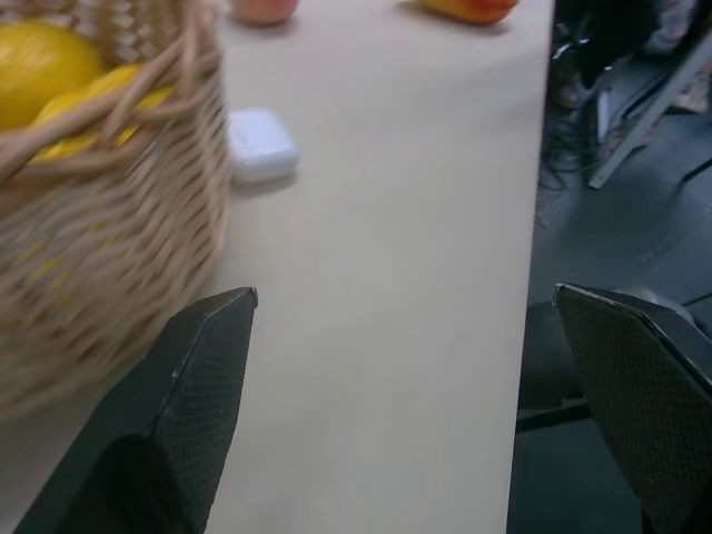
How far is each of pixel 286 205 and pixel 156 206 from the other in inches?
3.78

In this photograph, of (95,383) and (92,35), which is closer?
(95,383)

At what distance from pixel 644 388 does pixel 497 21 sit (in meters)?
0.43

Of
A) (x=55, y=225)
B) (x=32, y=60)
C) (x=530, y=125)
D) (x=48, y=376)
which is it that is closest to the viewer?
(x=55, y=225)

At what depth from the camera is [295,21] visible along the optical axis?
0.36m

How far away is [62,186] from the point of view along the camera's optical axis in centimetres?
11.0

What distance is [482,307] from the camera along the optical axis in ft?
0.70

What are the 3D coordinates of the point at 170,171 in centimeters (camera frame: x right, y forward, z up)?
(-5.8, 13.9, 3.0)

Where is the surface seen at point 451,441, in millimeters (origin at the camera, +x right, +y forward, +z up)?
(37, 169, -67)

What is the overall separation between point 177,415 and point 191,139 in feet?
0.34

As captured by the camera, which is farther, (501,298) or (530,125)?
(530,125)

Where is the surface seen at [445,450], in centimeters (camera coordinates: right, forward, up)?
(3.4, 16.7, -6.9)

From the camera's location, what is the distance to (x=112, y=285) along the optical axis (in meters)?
0.14

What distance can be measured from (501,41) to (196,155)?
357 millimetres

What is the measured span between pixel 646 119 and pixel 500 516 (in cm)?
138.6

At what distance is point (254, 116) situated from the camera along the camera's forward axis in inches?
10.18

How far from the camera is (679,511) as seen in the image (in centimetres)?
6.4

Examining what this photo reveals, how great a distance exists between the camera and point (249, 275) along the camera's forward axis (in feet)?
0.65

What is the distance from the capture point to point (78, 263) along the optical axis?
130 millimetres

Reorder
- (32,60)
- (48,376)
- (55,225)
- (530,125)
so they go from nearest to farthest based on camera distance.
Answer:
(55,225)
(48,376)
(32,60)
(530,125)

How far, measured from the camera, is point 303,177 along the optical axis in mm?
246

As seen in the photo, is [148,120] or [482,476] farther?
[482,476]

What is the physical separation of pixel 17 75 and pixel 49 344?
0.13m
